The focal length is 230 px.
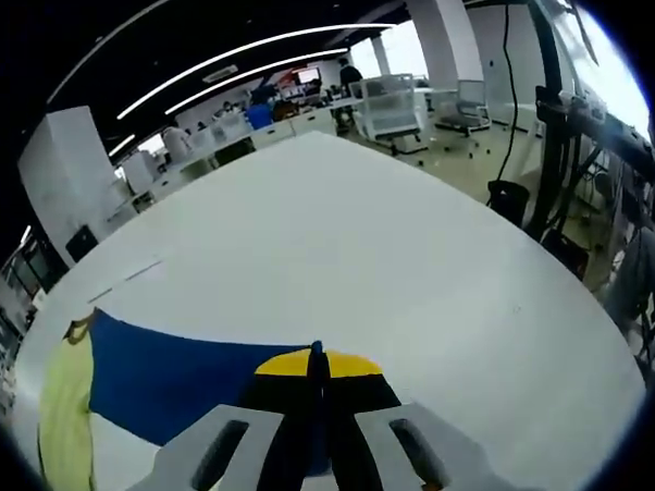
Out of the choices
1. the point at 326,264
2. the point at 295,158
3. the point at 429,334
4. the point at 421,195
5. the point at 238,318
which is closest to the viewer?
the point at 429,334

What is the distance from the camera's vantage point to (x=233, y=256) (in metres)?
0.274

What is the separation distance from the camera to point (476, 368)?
10.4 cm

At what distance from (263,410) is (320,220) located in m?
0.240

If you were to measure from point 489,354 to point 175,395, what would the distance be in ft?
0.767

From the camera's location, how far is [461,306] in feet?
0.463

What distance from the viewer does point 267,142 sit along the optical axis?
6.433ft

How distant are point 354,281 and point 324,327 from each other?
48 mm

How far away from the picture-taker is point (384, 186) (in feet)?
1.022

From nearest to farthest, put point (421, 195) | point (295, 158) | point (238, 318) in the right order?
point (238, 318), point (421, 195), point (295, 158)

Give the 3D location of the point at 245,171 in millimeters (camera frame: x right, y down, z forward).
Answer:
(-235, -215, 613)

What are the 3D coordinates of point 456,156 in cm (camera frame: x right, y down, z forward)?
(145.8, -100.9, 216.7)

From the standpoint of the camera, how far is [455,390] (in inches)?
3.90

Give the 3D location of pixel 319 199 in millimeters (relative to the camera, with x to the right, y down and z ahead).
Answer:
(-12, -66, 330)

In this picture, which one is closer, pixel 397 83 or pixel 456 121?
pixel 397 83

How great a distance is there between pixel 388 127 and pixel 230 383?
1977 mm

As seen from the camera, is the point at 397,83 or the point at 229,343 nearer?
the point at 229,343

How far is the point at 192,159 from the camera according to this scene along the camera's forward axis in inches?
72.45

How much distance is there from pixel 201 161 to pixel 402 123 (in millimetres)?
2316

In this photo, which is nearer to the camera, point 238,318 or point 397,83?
point 238,318

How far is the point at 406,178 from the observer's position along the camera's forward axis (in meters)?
0.318

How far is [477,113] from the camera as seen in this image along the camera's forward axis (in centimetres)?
192.3

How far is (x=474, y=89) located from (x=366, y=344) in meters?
3.300
